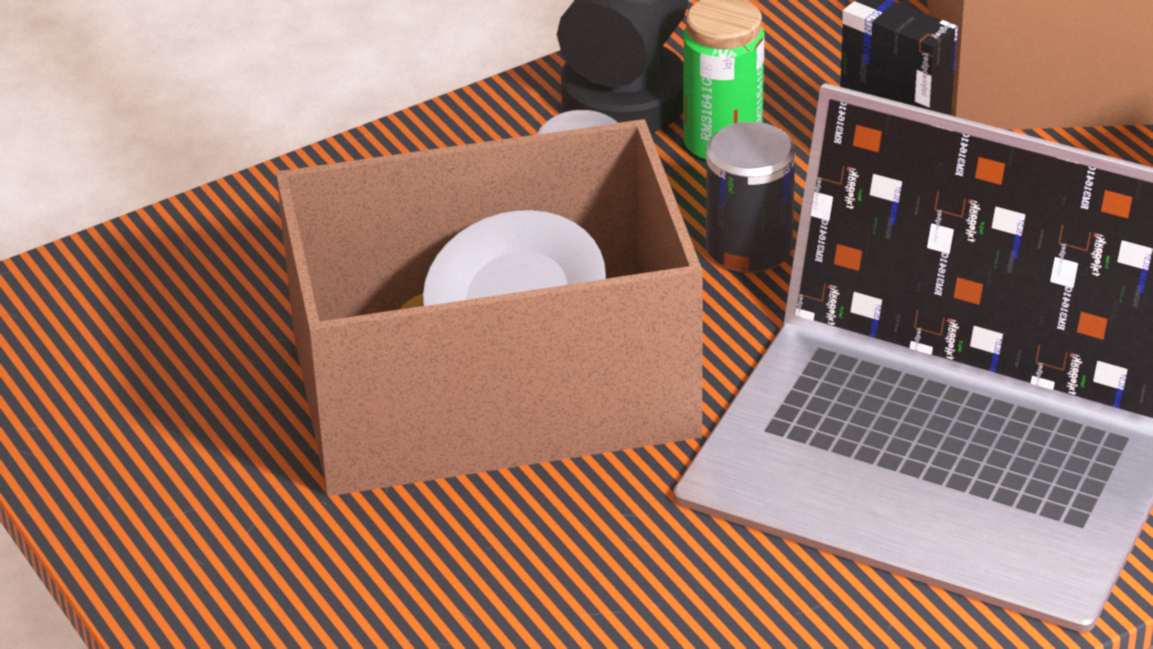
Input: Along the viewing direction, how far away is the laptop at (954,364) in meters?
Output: approx. 2.42 m
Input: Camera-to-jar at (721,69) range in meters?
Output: approx. 2.59 m
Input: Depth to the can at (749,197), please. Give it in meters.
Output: approx. 2.48 m
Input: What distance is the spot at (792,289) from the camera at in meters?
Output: approx. 2.46 m
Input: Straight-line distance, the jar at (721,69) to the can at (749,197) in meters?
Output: approx. 0.16 m
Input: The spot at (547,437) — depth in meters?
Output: approx. 2.35 m
